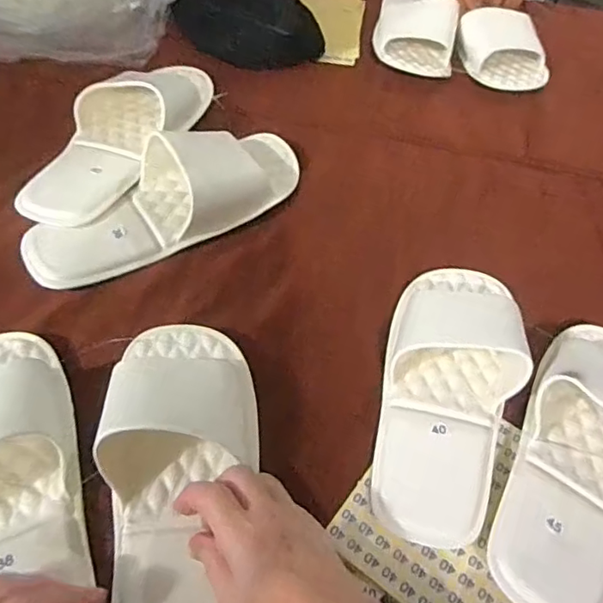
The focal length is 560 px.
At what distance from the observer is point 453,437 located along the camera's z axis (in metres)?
0.41

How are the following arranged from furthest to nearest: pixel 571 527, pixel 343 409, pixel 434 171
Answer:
1. pixel 434 171
2. pixel 343 409
3. pixel 571 527

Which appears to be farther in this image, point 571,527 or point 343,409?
point 343,409

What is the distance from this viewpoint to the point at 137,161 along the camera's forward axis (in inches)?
22.49

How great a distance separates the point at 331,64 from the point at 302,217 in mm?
283

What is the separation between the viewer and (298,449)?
16.31 inches

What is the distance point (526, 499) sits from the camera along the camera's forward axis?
1.245ft

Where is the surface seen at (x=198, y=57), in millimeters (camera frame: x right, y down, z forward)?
(-129, -307, 705)

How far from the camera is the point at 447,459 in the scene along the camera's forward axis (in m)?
0.40

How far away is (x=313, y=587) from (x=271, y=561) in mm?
27

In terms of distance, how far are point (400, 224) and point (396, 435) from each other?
21.5cm

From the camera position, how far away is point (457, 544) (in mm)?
377

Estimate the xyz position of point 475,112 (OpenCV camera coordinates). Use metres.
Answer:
(0.205, -0.224, 0.663)

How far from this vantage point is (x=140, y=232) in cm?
52.4

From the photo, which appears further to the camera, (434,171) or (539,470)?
(434,171)

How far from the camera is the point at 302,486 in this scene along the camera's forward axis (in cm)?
39.9

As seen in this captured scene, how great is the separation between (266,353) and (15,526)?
212 mm

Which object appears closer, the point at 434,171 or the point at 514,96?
the point at 434,171

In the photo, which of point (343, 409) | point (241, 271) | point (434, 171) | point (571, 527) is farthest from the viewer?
point (434, 171)

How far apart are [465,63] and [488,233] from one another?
288mm

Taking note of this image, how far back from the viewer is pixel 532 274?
513 millimetres

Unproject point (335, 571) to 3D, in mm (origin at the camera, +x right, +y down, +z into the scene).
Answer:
(19, 150, 312)

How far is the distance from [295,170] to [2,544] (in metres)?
0.41
